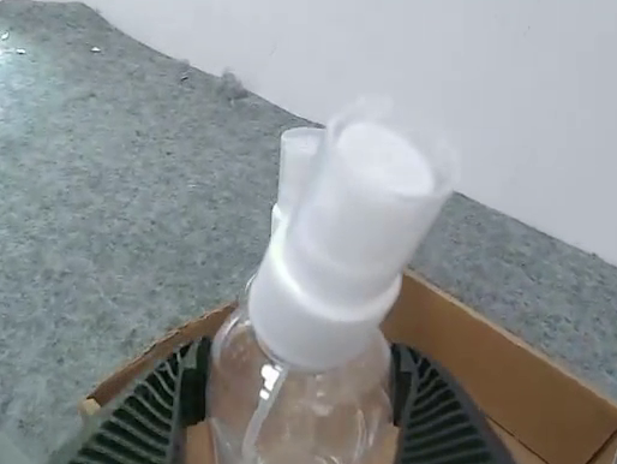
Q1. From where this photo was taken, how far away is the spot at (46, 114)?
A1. It's roughly 49.4 cm from the lens.

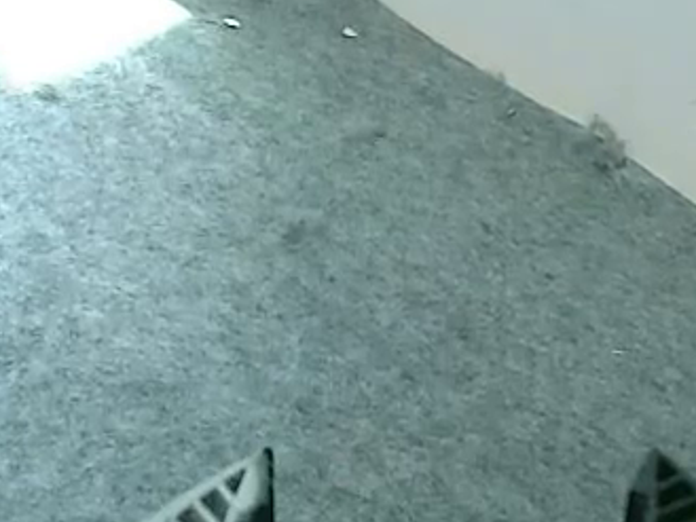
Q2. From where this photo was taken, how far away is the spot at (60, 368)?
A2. It's roughly 32.6 cm from the lens.

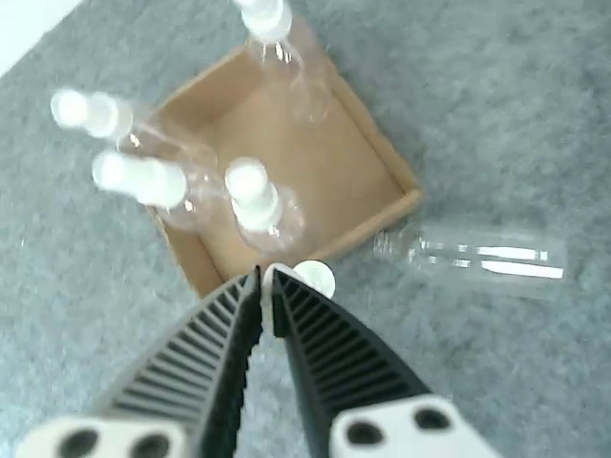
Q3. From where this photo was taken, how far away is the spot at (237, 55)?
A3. It's roughly 30.6 cm from the lens.

